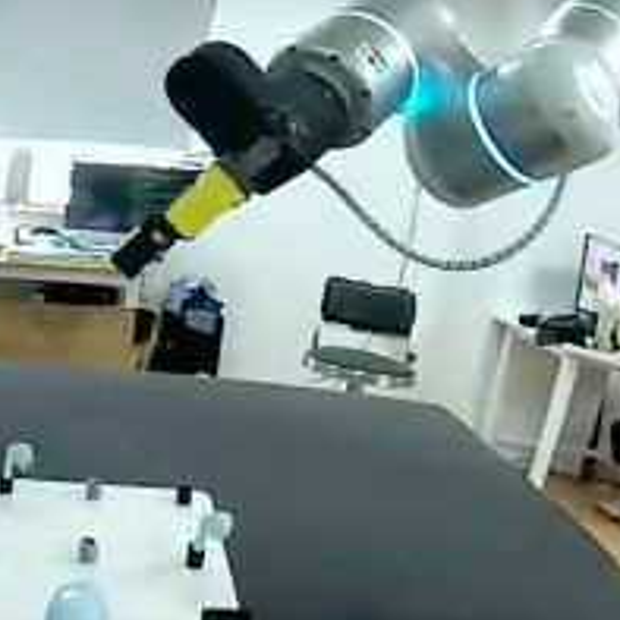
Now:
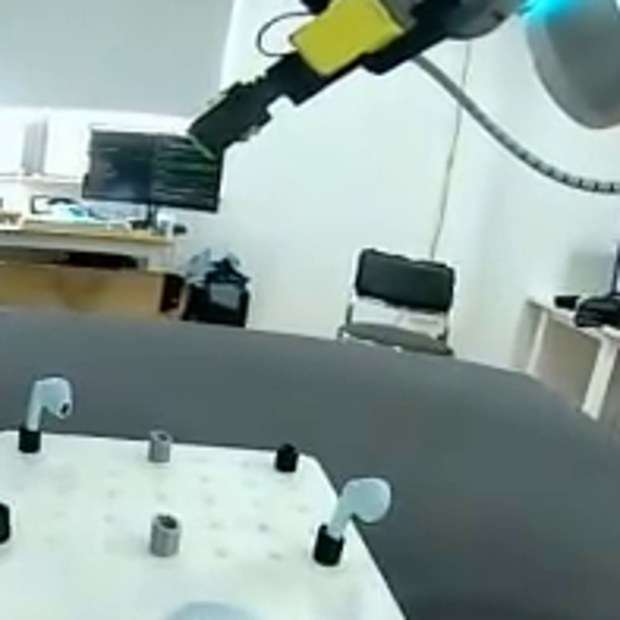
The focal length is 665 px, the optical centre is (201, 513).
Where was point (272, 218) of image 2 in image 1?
[245, 246]
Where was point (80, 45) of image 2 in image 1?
[61, 79]
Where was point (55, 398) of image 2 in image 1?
[21, 458]
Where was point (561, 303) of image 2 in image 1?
[524, 321]
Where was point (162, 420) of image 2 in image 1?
[100, 468]
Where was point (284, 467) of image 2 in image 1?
[182, 501]
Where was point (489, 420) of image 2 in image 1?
[378, 452]
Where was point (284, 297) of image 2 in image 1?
[256, 322]
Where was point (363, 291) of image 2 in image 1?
[329, 316]
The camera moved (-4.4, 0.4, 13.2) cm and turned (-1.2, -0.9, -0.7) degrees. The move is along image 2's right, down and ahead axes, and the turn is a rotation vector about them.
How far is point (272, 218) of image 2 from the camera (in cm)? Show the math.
In image 1: (245, 246)
Lens distortion: too large to triangulate
Depth ≈ 253.4 cm
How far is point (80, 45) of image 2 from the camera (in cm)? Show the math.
In image 1: (61, 79)
Lens distortion: too large to triangulate
Depth ≈ 219.6 cm
